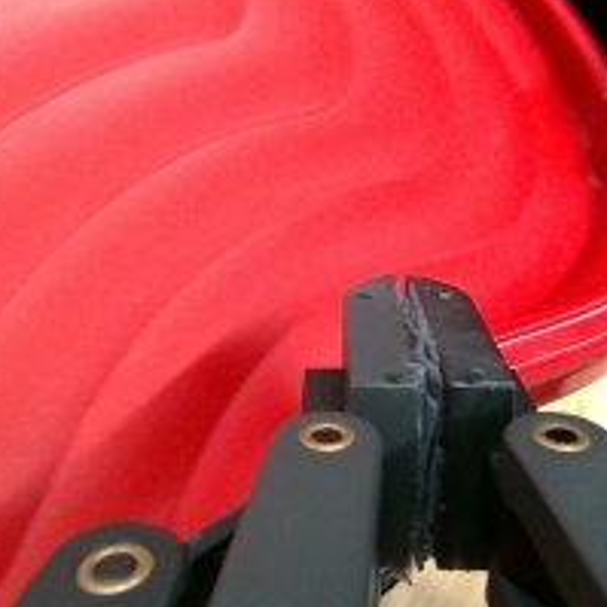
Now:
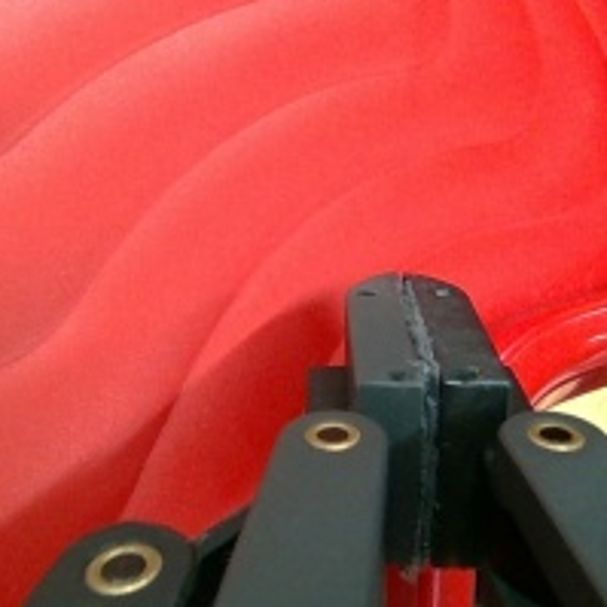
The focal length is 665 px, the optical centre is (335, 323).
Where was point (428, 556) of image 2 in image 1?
moved
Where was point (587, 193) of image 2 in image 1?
[503, 223]
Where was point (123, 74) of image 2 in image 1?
[6, 140]
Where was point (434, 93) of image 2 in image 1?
[339, 134]
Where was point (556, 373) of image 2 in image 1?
hidden
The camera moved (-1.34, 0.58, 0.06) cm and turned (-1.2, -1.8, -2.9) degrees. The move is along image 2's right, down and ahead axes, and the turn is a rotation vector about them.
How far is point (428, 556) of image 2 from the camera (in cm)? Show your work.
Same point in image 1: it moved, so can't triangulate
Depth ≈ 8.6 cm
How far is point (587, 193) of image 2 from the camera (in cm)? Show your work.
Same point in image 1: (503, 223)
Lens distortion: small
Corrected for the turn = (503, 223) rotated by (1.2, 1.8, 2.9) degrees = (531, 217)
Parallax in x = 531 - 587 = -56 px
Pixels from centre = 531 - 335 = 196 px
Depth = (focal length * move right - pixels from centre * move ahead) / parallax = (665 * (-1.34) - 196 * 0.06) / (-56) = (-891.1 - 11.76) / (-56) = -902.86 / (-56) = 16.1 cm
